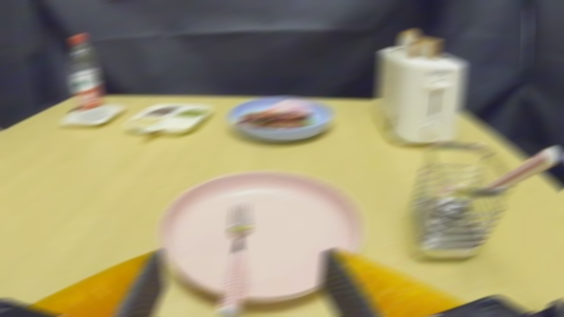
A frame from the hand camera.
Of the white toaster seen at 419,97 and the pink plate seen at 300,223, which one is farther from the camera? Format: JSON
{"answer": "white toaster"}
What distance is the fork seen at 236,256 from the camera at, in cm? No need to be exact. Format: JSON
{"answer_cm": 27}
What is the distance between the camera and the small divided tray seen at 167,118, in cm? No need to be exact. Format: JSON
{"answer_cm": 61}
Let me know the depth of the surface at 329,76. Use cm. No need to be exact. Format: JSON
{"answer_cm": 88}
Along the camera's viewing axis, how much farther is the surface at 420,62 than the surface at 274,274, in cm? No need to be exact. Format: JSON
{"answer_cm": 21}
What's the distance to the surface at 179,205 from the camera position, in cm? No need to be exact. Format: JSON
{"answer_cm": 33}
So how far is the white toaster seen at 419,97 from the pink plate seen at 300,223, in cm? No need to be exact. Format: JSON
{"answer_cm": 33}
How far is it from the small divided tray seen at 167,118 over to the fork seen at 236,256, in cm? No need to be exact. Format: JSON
{"answer_cm": 43}
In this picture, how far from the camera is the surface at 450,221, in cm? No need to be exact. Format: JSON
{"answer_cm": 29}
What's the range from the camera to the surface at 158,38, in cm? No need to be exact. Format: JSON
{"answer_cm": 82}
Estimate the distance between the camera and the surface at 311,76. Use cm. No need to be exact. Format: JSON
{"answer_cm": 88}
